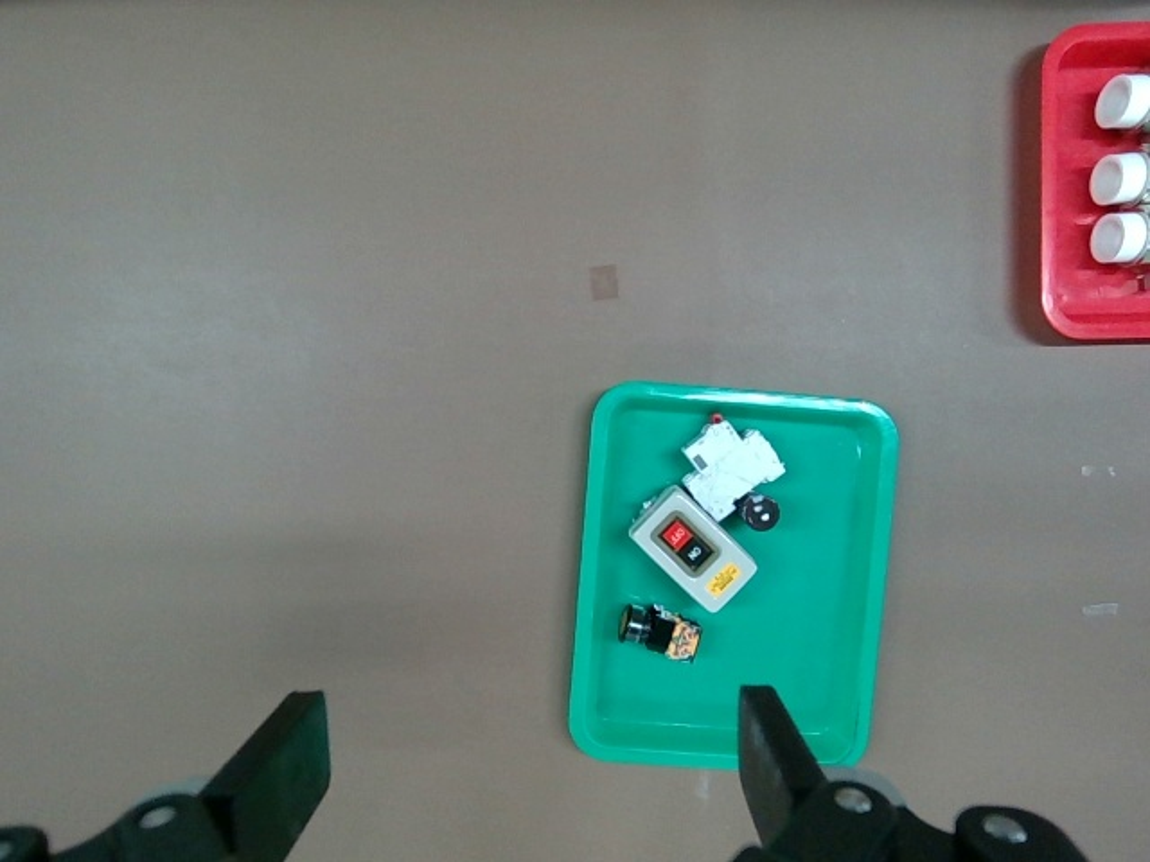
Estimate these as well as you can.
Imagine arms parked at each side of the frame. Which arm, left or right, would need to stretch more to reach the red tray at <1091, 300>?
left
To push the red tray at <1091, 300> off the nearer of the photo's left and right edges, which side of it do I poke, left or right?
left
